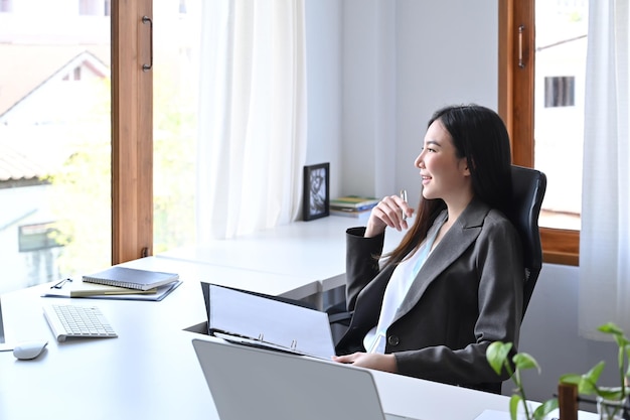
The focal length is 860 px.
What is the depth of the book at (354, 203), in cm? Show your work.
Edge pixels: (329, 202), (378, 202)
Physical span ≈ 21.2 cm
Apparent span = 378 - 329 = 49 px
Depth = focal length · physical span / apparent span = 860 · 21.2 / 49 = 372.1 cm
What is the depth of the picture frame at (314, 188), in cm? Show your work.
Edge pixels: (316, 164), (315, 219)
Physical span ≈ 23.7 cm
Apparent span = √((316 - 315)² + (219 - 164)²) = 55 px
Depth = focal length · physical span / apparent span = 860 · 23.7 / 55 = 370.6 cm
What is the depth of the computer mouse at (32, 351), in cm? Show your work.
Edge pixels: (12, 351), (46, 347)
Physical span ≈ 7.6 cm
Apparent span = √((46 - 12)² + (351 - 347)²) = 34 px
Depth = focal length · physical span / apparent span = 860 · 7.6 / 34 = 192.2 cm
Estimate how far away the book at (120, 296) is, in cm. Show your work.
Edge pixels: (48, 288), (173, 291)
Physical span ≈ 35.5 cm
Apparent span = √((173 - 48)² + (291 - 288)²) = 125 px
Depth = focal length · physical span / apparent span = 860 · 35.5 / 125 = 244.2 cm
